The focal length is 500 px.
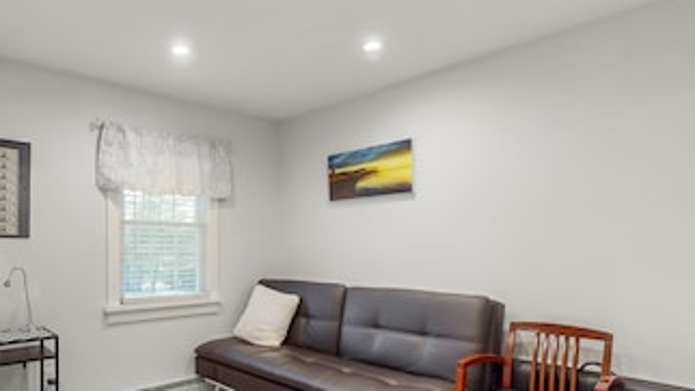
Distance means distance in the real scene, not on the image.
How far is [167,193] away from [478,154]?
2.25m

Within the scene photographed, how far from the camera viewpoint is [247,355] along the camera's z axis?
342 centimetres

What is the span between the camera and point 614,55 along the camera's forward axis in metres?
3.03

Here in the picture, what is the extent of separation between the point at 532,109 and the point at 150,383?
3.21 metres

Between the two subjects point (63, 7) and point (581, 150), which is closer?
point (63, 7)

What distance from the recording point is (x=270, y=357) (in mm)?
3380

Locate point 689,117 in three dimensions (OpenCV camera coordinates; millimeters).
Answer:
(1570, -344, 2800)

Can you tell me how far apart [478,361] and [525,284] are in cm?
63

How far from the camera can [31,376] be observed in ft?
9.11

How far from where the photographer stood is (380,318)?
353 centimetres

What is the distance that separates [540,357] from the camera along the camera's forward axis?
2.98 meters

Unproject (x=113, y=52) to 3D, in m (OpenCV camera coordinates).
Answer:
(-1.48, -0.89, 2.96)

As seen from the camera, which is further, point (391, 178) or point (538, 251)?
point (391, 178)

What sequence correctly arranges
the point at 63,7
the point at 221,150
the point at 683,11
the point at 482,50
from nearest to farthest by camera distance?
the point at 63,7 → the point at 683,11 → the point at 482,50 → the point at 221,150

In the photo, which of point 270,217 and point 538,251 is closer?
point 538,251

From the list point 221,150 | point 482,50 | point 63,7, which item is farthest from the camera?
point 221,150

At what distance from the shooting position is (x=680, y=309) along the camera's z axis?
2.72m

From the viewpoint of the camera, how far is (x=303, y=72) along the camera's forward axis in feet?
11.7

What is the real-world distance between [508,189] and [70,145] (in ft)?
9.48

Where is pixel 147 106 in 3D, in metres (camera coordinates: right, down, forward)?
(-1.57, -0.68, 3.69)

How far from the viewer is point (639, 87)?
295cm

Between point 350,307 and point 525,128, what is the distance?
1.64 m

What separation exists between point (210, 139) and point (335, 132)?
1054mm
